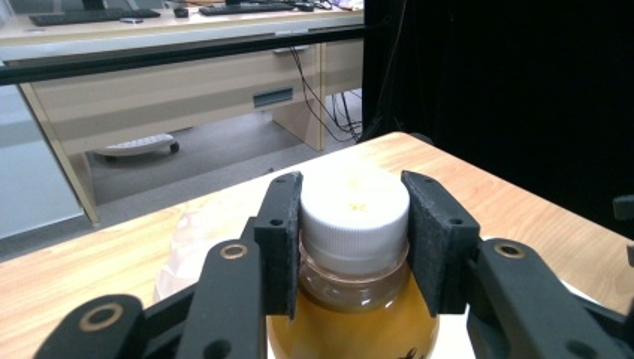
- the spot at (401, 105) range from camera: 1.6 meters
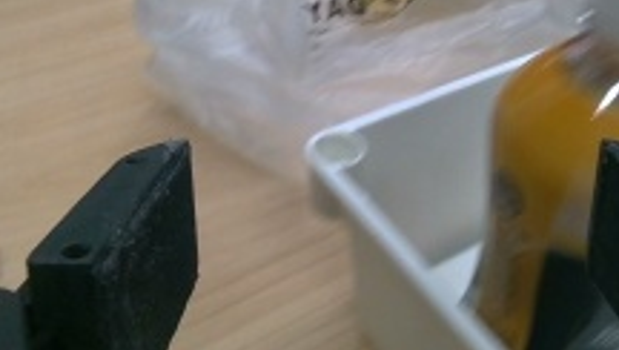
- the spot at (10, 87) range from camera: 0.4 meters
